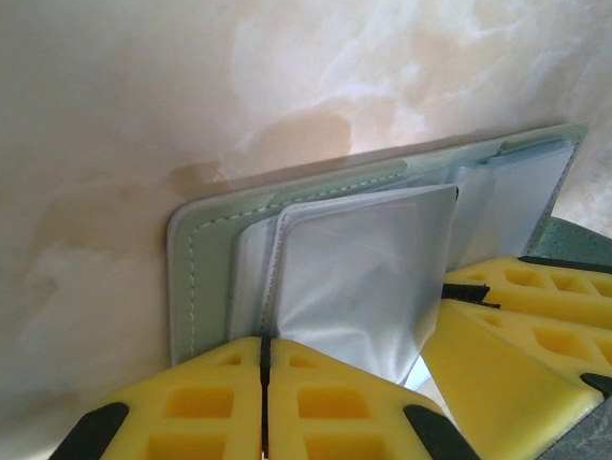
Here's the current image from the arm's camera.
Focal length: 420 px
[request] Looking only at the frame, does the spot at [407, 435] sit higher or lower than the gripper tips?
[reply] lower
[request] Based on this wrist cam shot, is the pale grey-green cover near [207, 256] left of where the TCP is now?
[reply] yep
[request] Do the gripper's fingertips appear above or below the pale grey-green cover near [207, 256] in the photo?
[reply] below
